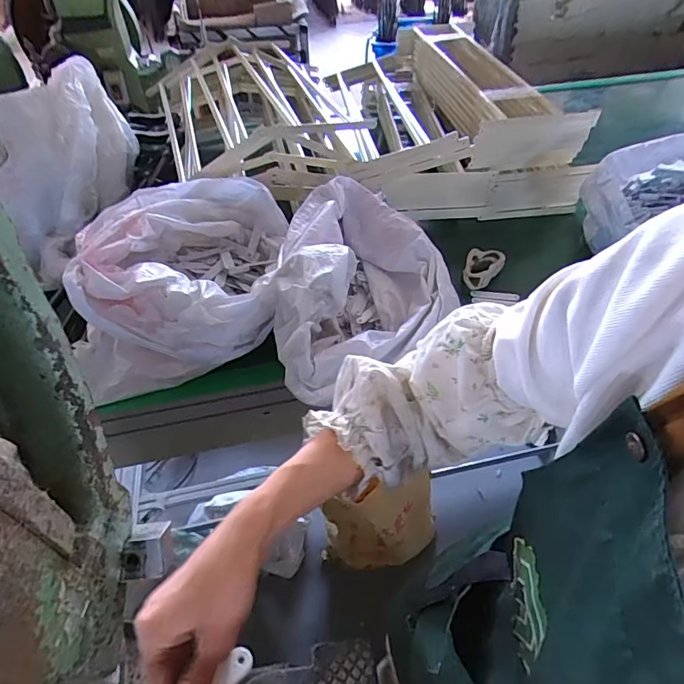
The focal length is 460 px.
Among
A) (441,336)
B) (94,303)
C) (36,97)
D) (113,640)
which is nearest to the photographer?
(113,640)

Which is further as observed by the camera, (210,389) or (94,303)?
(210,389)

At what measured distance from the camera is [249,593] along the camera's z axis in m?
0.303

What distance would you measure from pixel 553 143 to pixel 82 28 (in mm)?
1648

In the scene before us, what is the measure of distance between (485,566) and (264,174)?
77.8cm

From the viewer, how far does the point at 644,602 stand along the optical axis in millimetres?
165

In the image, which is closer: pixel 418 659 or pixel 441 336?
pixel 441 336

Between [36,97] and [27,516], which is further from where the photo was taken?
[36,97]

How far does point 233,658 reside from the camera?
1.050ft

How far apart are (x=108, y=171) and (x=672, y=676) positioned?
44.53 inches

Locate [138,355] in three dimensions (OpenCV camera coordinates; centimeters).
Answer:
(-31.9, 2.1, 71.3)

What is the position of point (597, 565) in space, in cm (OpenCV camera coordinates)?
(11.7, 10.2, 20.8)

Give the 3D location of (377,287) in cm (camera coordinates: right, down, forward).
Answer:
(6.4, -9.8, 82.5)

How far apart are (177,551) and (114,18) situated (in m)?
1.801

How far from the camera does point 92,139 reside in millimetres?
949

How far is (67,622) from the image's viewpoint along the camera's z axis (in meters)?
0.157

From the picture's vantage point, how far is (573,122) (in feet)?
2.941

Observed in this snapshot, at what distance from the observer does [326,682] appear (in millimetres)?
1042

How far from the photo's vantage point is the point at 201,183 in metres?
0.814

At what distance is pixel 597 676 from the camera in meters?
0.192

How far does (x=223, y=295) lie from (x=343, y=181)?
35.0cm

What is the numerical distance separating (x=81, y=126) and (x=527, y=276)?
3.493 feet

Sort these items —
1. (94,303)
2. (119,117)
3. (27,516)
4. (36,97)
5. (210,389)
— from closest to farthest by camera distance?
(27,516), (94,303), (210,389), (36,97), (119,117)
